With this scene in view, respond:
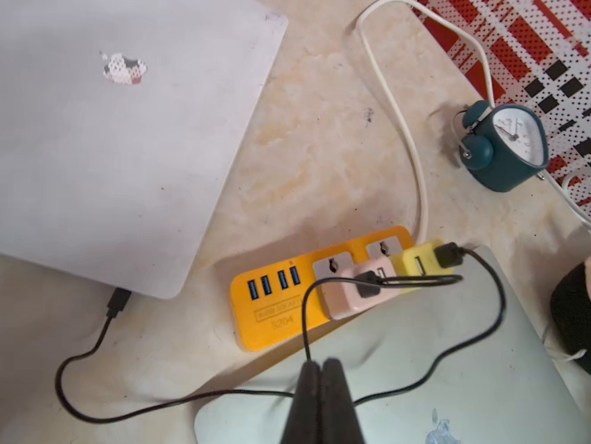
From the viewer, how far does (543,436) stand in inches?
9.96

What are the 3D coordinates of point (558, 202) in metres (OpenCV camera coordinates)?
(0.359, -0.025, 0.385)

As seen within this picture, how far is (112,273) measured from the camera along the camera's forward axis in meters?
0.209

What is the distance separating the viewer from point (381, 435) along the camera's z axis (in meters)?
0.219

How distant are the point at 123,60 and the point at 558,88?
0.545 m

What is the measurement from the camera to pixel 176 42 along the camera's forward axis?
279mm

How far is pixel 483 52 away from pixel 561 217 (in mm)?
255

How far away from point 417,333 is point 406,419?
0.194 ft

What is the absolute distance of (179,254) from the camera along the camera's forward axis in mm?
223

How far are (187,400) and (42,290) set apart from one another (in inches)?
4.46

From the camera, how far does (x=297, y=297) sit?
218mm

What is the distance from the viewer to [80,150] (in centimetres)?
22.7

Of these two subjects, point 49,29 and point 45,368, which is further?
point 49,29

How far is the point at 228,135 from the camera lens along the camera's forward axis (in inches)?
10.34

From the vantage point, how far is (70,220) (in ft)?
0.694

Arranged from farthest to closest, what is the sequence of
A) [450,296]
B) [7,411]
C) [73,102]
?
[450,296] > [73,102] > [7,411]

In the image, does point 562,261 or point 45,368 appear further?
point 562,261

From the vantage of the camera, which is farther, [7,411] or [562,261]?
[562,261]

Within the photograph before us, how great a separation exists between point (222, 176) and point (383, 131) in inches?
7.64

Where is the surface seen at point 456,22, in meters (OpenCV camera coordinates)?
(0.266, -0.309, 0.464)

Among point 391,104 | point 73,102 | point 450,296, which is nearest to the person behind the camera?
point 73,102

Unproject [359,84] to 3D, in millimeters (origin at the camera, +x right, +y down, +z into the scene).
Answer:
(78, -155, 350)

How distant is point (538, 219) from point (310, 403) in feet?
1.382
